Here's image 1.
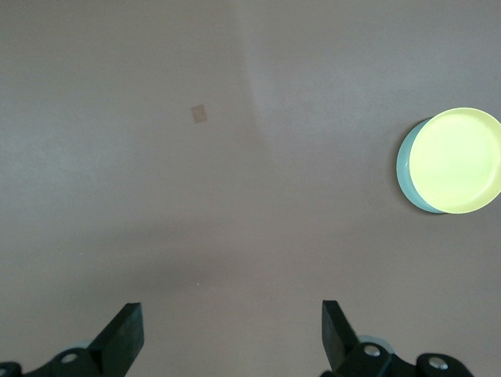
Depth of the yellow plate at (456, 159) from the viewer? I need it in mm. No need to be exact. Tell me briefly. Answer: 548 mm or so.
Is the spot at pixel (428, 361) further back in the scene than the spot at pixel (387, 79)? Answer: no
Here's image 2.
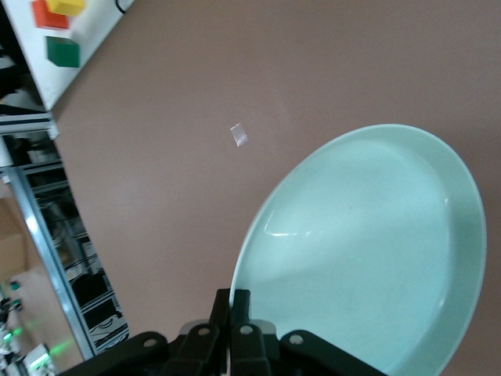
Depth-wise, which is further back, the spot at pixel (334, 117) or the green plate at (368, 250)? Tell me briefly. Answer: Probably the spot at pixel (334, 117).
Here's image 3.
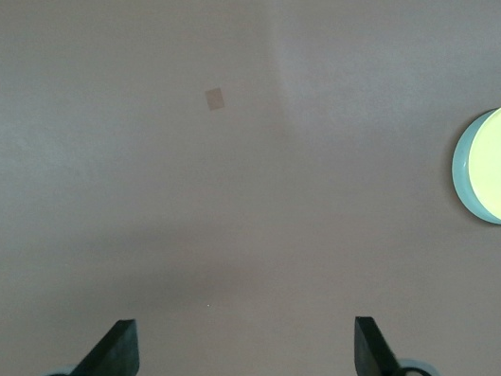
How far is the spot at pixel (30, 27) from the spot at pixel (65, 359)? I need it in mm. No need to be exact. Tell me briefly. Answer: Somewhere around 510 mm.
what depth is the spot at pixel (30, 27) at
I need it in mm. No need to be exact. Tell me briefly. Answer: Close to 550 mm.
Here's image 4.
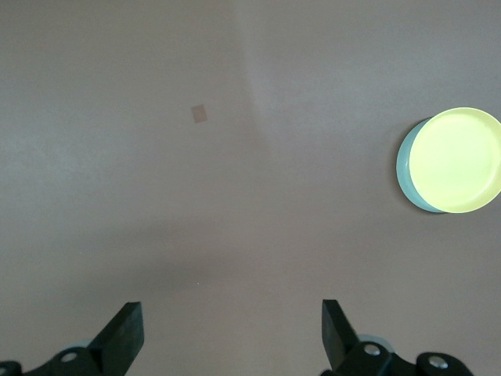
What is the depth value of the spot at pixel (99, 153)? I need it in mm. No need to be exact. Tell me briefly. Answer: Somewhere near 550 mm.
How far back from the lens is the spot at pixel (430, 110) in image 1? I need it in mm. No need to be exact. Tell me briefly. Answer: Approximately 553 mm.
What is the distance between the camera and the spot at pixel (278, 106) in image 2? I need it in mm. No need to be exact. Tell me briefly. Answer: 396 mm.
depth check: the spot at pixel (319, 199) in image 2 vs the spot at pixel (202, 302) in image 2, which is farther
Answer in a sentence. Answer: The farther one is the spot at pixel (202, 302) in image 2.
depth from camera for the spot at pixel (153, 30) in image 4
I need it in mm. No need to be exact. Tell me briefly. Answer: About 529 mm from the camera.
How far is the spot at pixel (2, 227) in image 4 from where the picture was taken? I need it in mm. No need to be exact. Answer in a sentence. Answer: The depth is 561 mm.
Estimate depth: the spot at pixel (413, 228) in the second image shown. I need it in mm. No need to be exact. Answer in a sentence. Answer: The spot at pixel (413, 228) in the second image shown sits about 185 mm away.
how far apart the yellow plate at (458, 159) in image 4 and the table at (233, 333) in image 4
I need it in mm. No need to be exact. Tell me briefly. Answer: About 533 mm apart.
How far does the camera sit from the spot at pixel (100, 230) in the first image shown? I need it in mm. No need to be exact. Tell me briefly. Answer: Close to 564 mm.
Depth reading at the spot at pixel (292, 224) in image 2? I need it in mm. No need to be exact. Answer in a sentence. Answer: I'd say 155 mm.
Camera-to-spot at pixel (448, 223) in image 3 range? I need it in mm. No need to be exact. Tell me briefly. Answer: About 553 mm.
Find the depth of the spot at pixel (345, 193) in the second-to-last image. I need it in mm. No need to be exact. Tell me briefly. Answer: 555 mm or so.
